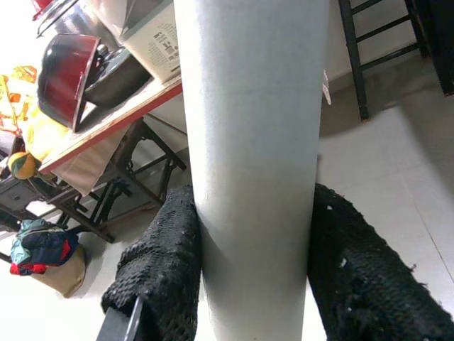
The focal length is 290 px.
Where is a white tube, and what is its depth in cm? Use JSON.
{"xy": [252, 171], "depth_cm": 6.4}
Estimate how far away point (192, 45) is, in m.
0.063
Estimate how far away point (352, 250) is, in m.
0.062
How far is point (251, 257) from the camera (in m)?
0.073
